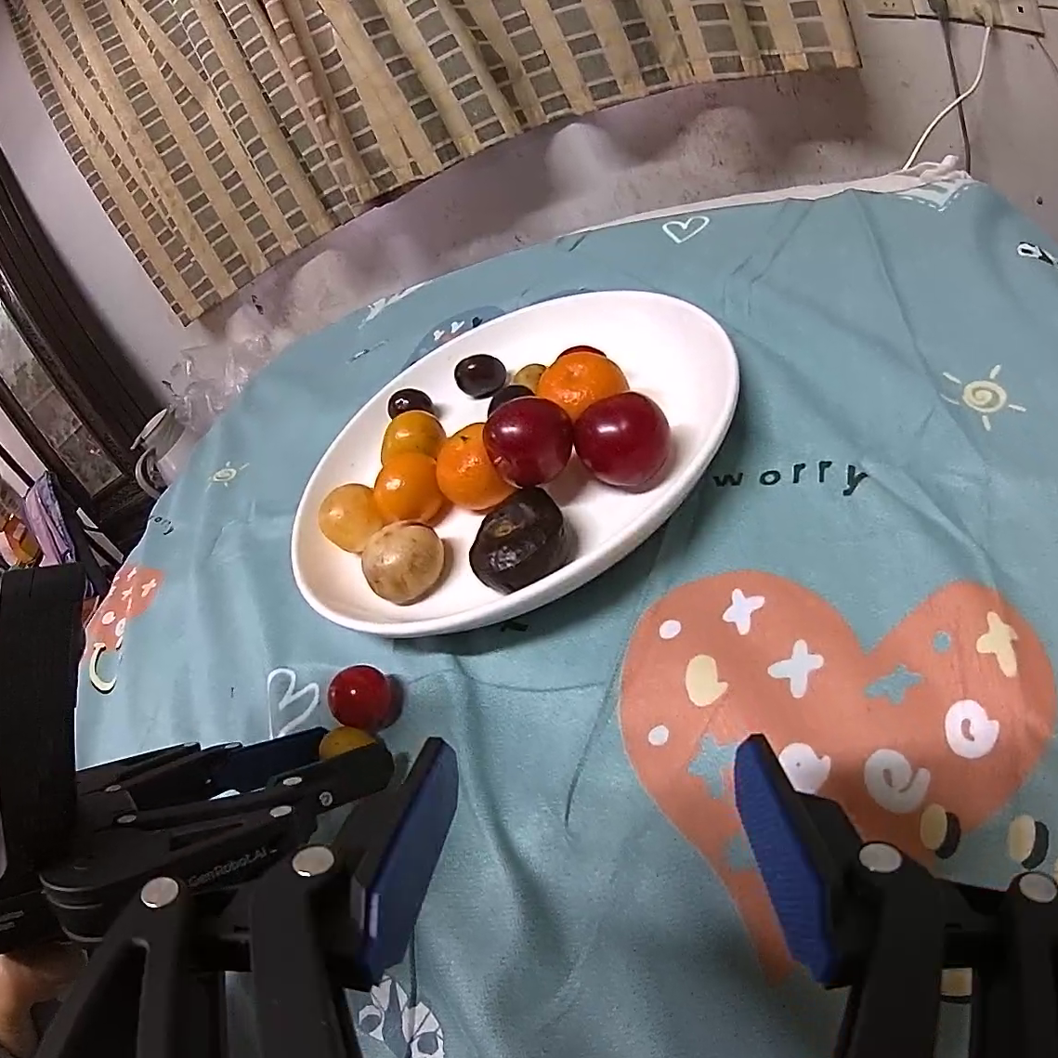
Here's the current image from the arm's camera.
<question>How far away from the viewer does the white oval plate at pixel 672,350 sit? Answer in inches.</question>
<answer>11.2 in</answer>
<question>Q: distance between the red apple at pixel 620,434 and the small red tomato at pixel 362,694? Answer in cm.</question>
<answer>15.1 cm</answer>
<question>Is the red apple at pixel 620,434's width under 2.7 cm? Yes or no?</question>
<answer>No</answer>
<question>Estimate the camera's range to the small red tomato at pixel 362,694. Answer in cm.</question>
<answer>22.0 cm</answer>
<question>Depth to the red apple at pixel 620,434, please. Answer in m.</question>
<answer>0.227 m</answer>
